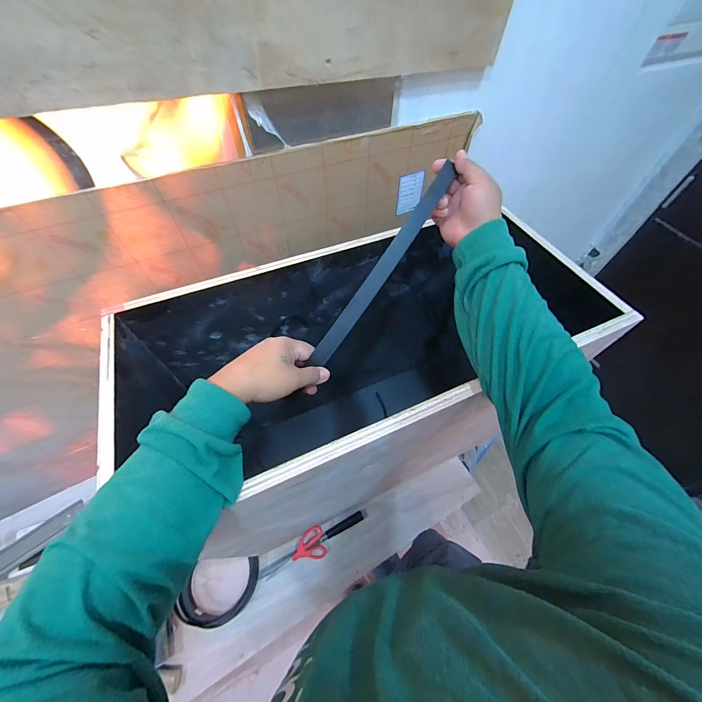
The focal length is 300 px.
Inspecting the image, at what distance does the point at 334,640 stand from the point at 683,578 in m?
0.287

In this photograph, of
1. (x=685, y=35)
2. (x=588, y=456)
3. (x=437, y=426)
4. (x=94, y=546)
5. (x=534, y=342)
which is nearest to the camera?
(x=94, y=546)

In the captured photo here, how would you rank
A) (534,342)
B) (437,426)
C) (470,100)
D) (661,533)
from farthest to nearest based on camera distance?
(470,100), (437,426), (534,342), (661,533)

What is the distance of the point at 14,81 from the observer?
352 mm

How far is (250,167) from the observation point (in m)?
0.537

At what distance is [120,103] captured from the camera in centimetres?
40.5

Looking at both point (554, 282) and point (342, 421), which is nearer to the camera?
point (554, 282)

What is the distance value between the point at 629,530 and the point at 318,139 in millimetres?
666

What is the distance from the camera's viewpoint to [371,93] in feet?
1.711

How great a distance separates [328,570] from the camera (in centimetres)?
75.6

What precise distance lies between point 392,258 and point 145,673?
0.459m

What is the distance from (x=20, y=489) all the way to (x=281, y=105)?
4.156 ft

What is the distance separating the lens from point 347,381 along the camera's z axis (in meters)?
0.941

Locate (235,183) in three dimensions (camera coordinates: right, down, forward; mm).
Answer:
(-211, -307, 548)

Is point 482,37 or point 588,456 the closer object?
point 588,456

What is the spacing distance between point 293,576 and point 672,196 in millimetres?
1688

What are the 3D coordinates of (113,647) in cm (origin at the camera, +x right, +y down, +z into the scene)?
(-17.0, 21.2, 21.3)

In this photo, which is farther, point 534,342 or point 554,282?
point 554,282

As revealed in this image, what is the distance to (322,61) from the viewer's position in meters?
0.460

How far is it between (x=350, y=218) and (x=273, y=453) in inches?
27.33

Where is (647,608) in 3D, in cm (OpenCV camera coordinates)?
(16.2, 14.1, 16.3)

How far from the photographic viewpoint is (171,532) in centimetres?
25.5

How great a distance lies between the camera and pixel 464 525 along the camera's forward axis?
121.9 centimetres
